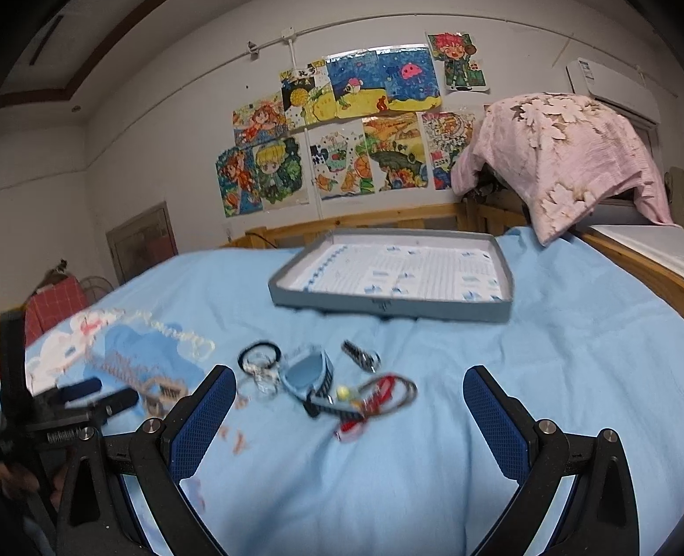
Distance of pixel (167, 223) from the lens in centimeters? 149.5 cm.
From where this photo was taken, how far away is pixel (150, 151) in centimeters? 134.3 cm.
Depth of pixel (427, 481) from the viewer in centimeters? 12.9 cm.
